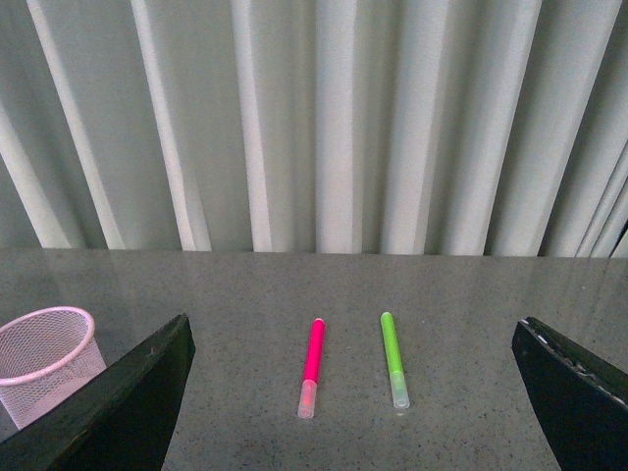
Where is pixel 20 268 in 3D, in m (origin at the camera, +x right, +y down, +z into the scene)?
(-0.472, 0.045, 0.621)

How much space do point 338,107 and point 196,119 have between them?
0.676ft

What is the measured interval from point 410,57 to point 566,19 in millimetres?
190

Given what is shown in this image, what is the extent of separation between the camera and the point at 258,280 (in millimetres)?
587

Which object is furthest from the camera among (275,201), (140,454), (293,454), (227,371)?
(275,201)

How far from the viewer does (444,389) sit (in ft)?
1.33

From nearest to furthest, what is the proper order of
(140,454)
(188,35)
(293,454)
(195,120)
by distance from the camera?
1. (140,454)
2. (293,454)
3. (188,35)
4. (195,120)

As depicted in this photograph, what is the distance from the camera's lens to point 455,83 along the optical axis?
54.5cm

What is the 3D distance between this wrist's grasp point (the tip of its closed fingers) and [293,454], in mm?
300

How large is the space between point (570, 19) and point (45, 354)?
0.69 meters

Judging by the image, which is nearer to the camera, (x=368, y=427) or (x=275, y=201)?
(x=368, y=427)

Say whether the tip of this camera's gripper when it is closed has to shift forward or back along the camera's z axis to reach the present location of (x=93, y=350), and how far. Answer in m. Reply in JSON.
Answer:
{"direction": "forward", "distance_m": 0.232}

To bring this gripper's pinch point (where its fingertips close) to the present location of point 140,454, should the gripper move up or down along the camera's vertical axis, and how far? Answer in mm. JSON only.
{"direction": "down", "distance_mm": 21}

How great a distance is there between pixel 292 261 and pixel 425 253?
0.765ft

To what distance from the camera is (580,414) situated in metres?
0.08

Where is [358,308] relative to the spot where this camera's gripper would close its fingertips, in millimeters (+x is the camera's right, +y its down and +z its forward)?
(51, 69, 425)

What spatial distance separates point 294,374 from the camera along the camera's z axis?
1.400 feet

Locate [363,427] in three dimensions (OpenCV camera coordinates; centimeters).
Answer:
(4.6, 17.7, 36.8)

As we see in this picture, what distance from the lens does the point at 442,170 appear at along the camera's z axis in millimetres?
605

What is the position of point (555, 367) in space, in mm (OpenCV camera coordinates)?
(51, 27, 82)

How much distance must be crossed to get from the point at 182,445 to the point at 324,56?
481 millimetres

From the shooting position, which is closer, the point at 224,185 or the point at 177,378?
the point at 177,378

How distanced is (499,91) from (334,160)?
0.784 feet

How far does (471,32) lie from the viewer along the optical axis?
51.1 centimetres

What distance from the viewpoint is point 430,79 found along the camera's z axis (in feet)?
1.66

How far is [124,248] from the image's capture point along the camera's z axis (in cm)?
67.1

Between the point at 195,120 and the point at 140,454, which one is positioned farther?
the point at 195,120
